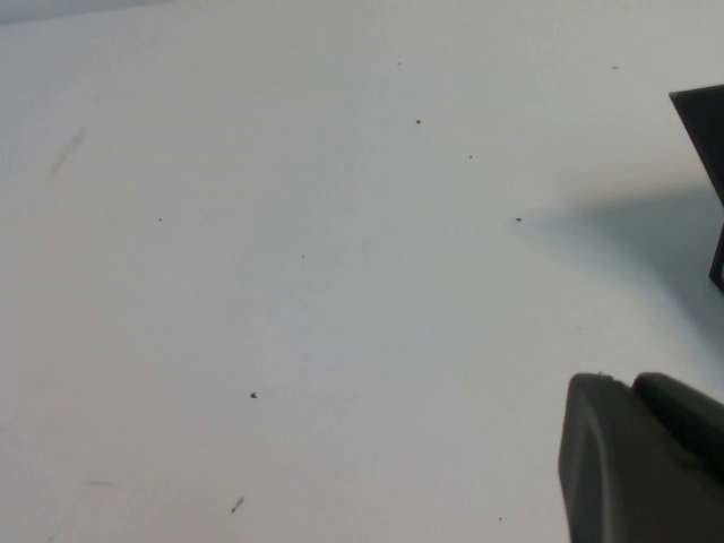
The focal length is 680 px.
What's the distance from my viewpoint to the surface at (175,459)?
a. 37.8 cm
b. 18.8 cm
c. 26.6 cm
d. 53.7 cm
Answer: c
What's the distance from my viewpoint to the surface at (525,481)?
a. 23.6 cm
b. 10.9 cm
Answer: a
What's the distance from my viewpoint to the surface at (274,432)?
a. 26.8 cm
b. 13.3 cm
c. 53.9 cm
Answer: a
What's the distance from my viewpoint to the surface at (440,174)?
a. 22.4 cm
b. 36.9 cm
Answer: b
